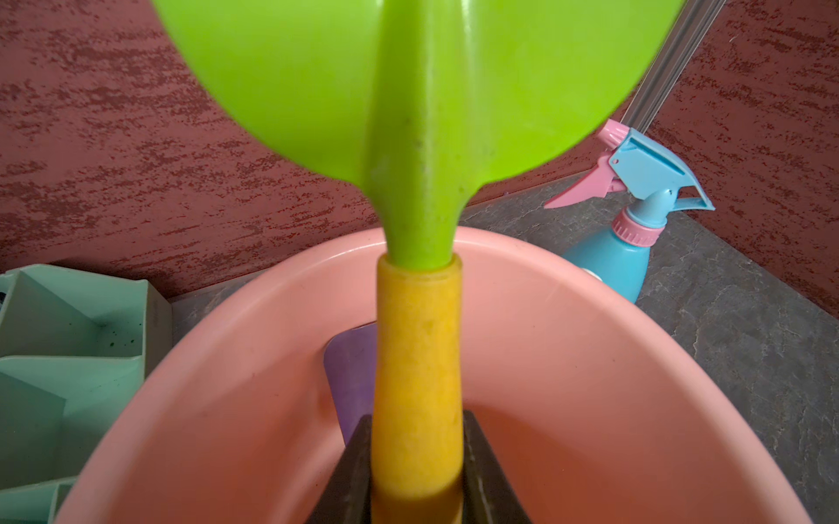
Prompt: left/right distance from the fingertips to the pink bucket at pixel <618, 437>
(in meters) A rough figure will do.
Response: From here, 0.09 m right.

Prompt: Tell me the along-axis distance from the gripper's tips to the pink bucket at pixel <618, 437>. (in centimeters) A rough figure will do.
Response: About 2 cm, forward only.

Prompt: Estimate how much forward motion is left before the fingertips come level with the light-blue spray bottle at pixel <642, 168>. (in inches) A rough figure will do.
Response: It's 5 in.

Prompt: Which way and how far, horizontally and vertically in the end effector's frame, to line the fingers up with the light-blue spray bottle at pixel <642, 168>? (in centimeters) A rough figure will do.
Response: It's 15 cm right and 5 cm up in the gripper's frame.

